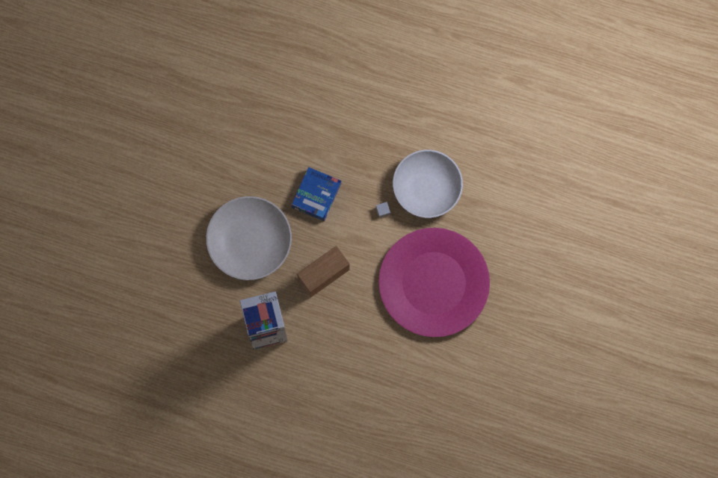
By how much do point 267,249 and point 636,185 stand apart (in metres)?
0.747

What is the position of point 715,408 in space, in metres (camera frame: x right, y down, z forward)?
(0.694, 0.330, 3.083)

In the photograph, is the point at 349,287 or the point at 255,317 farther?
the point at 349,287

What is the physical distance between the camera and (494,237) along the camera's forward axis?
3145 millimetres

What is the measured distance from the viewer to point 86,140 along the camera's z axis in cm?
317.3

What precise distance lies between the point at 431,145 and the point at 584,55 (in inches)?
14.39

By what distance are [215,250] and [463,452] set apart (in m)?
0.624

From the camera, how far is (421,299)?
3.114 metres

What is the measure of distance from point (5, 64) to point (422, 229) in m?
0.908

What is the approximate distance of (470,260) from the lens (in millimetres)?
3123

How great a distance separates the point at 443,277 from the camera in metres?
3.123

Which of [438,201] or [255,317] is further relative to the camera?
[438,201]

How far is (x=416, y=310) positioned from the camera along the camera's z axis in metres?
3.108

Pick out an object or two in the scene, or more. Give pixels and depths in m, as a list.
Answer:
- bowl (248,237): 3.134 m

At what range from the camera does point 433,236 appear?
3.129m

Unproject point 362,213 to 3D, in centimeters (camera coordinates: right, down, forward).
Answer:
(0.7, -5.1, 315.1)

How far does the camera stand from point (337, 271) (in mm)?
3057
